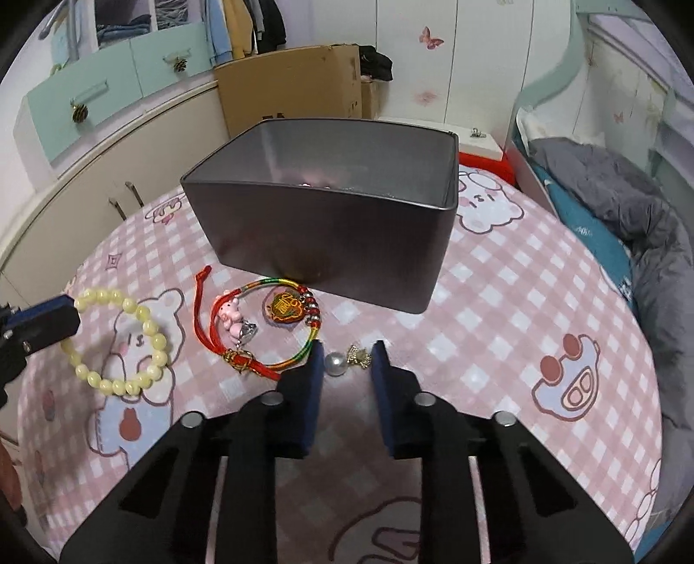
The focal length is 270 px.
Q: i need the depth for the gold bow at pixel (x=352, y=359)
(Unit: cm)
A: About 12.5cm.
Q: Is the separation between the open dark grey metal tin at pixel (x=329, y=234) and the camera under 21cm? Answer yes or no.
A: Yes
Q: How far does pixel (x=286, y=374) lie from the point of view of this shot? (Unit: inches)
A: The camera is 3.6in from pixel (x=286, y=374).
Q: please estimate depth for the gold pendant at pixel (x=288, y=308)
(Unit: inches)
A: The depth is 5.4in.
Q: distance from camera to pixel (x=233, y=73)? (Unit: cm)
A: 61.6cm or so.
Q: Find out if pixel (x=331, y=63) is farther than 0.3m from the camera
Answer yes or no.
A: Yes
